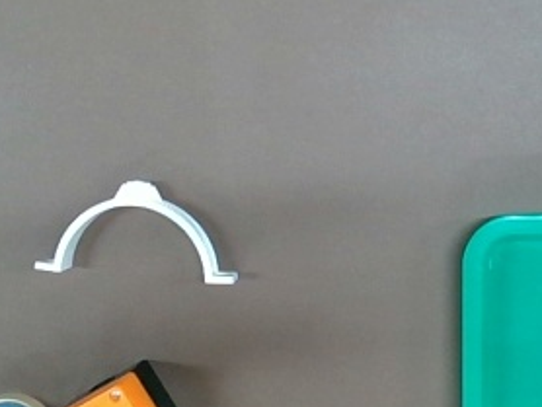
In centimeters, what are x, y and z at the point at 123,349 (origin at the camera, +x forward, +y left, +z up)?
(60.8, 11.4, -11.5)

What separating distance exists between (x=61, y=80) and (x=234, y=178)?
5.83 inches

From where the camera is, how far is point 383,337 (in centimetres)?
57.3

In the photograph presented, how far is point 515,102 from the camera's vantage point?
0.54 metres

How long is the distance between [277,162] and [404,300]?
0.14 metres

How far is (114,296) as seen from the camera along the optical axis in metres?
0.60

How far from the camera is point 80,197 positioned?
599 millimetres

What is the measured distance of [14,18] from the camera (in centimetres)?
59.1

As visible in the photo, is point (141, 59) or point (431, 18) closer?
point (431, 18)

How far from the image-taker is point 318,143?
564mm

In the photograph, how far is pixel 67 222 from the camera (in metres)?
0.60

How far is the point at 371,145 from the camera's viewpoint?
55.8cm

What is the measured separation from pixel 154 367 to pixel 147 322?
0.120ft

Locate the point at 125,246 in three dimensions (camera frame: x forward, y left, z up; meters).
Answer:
(0.597, 0.110, -0.033)

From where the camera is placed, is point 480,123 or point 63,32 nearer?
point 480,123

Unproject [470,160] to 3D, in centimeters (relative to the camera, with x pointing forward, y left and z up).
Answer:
(54.7, -14.8, 3.2)

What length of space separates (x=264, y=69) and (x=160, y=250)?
0.522ft

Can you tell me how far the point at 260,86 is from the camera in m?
0.57

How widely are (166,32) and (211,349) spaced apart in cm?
24.3

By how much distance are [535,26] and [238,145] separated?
0.23 meters
